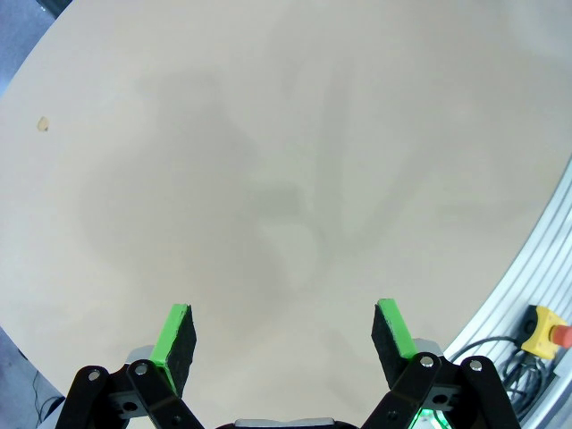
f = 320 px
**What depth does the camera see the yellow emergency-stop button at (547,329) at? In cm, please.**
39.3 cm

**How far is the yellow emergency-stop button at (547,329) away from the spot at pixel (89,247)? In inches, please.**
26.2 in

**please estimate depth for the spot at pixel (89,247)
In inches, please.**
11.4 in

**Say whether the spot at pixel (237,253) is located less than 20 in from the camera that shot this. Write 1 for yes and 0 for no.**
1

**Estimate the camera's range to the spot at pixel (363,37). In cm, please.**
28.3 cm

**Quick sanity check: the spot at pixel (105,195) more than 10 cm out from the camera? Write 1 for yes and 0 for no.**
1

